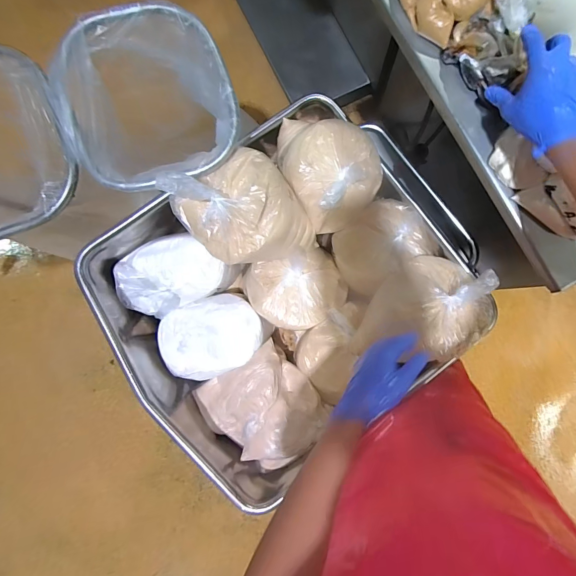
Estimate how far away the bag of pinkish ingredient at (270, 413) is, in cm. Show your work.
Opposite edges: (233, 369), (301, 456)
True span ≈ 25.5 cm
Span in the image = √((301 - 233)² + (456 - 369)²) = 110 px
Focal length ≈ 350 px
Distance = focal length × true span / span in the image = 350 × 25.5 / 110 = 81.1 cm
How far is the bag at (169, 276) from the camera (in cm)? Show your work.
Opposite edges: (113, 273), (241, 268)
True span ≈ 32.0 cm
Span in the image = √((241 - 113)² + (273 - 268)²) = 128 px
Distance = focal length × true span / span in the image = 350 × 32.0 / 128 = 87.5 cm
